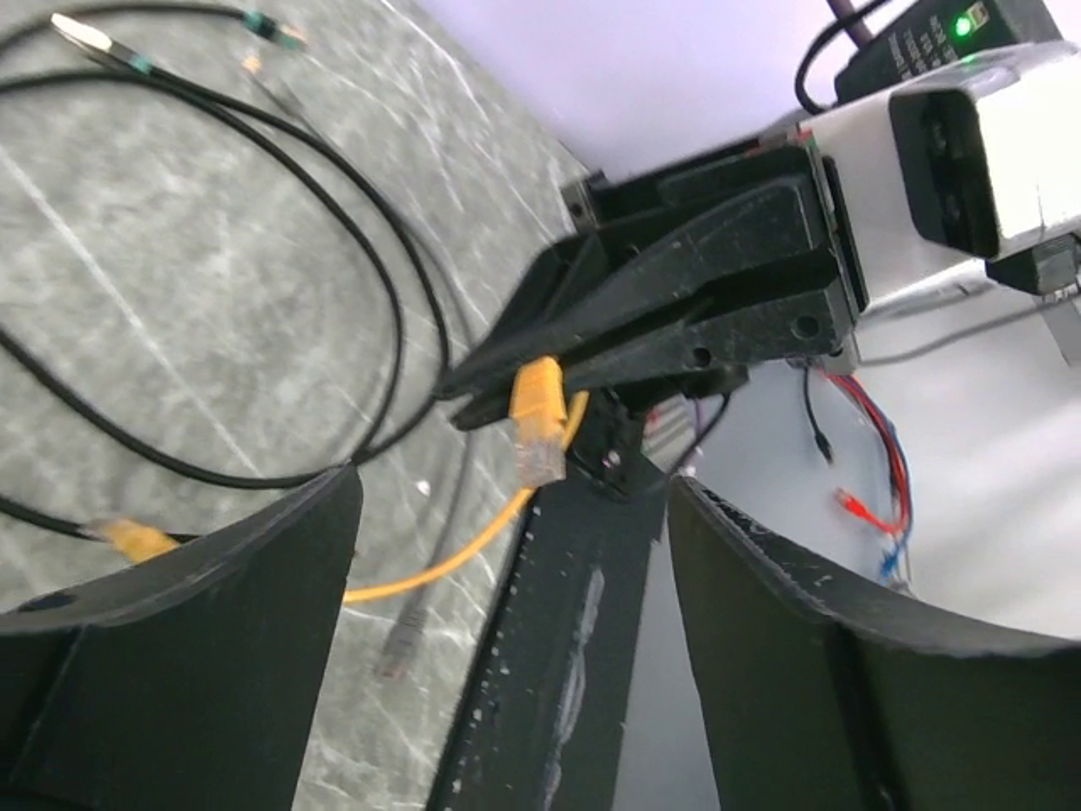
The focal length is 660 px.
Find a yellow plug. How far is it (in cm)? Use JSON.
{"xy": [537, 406], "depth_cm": 18.7}
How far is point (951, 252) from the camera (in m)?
0.189
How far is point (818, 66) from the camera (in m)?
0.606
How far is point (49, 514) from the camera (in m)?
0.289
